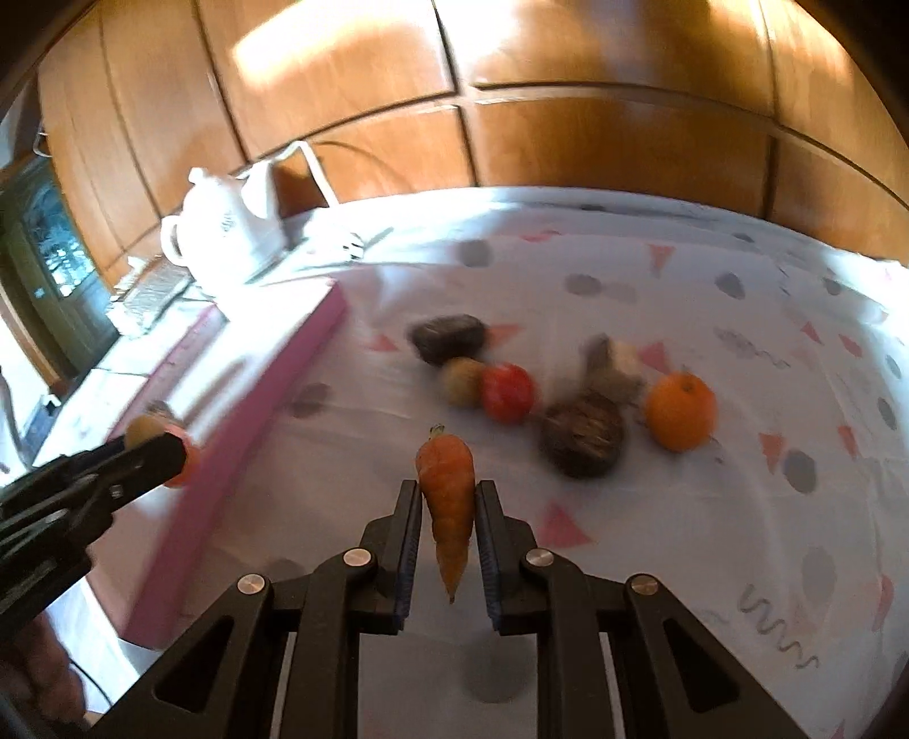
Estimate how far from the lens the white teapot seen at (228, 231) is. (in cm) 34.8cm.
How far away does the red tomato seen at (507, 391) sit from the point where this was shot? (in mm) 169mm.
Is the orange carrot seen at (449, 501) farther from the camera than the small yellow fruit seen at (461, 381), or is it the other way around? The small yellow fruit.
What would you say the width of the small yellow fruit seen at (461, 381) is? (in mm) 21mm.
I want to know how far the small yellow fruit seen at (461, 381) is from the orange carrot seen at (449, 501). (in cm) 7.9cm.
